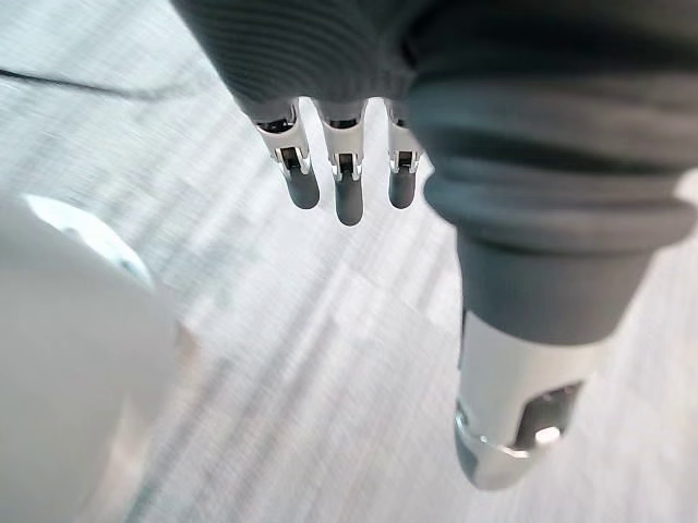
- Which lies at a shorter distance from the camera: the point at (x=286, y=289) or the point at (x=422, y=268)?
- the point at (x=286, y=289)
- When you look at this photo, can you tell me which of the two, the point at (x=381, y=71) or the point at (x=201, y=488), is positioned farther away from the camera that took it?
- the point at (x=201, y=488)
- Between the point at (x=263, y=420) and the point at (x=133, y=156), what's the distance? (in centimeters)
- 49.1 cm
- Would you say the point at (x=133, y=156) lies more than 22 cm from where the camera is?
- yes
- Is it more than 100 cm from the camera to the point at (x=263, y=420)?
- no
